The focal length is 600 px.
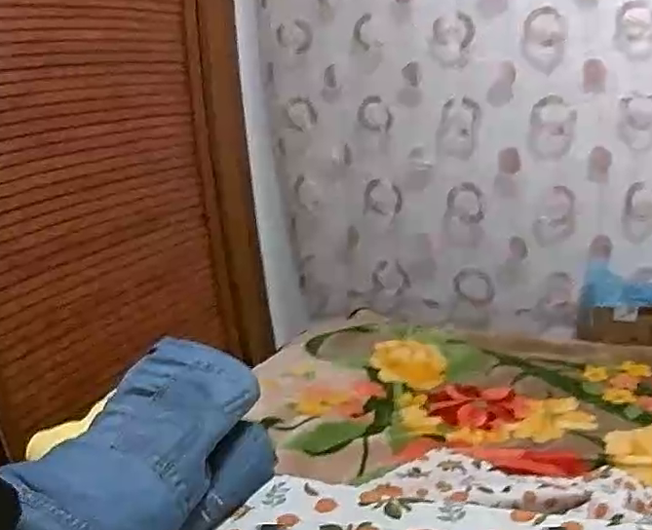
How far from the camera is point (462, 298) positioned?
1.603m

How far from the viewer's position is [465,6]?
141.8 cm

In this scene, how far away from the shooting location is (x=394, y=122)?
158.8 centimetres

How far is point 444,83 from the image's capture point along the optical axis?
1494 millimetres

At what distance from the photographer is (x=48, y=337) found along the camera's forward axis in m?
0.924

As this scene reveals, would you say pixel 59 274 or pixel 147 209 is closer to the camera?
pixel 59 274

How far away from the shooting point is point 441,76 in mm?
1494

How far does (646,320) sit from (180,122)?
1.101m

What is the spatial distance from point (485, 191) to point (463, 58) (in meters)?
0.344

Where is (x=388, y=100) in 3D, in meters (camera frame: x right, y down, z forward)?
(0.153, -0.437, 1.584)

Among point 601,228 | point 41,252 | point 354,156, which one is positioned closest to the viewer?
point 41,252

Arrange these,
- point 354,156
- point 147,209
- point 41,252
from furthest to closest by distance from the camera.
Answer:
point 354,156
point 147,209
point 41,252

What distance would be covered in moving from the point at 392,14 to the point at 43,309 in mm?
1114

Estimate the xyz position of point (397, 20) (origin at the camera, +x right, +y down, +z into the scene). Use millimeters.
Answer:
(164, -645, 1516)

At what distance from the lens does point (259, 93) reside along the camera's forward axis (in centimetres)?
176.3

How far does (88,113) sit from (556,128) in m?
1.026

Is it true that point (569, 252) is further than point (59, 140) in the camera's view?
Yes

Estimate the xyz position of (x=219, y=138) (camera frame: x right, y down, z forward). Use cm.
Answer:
(-23.7, -28.4, 133.6)

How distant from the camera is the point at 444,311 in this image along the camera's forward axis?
1.638 metres

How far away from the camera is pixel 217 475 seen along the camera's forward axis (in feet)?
1.549

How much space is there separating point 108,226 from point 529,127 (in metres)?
0.975

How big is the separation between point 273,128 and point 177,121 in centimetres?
59.6

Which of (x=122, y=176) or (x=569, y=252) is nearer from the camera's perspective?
(x=122, y=176)
